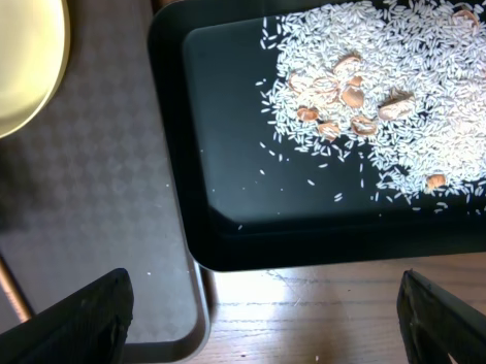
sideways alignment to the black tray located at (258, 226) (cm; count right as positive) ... -0.3
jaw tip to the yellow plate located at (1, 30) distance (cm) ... 29.5
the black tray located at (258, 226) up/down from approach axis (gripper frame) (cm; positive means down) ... 8.2
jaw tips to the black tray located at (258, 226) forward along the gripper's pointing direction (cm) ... 16.5
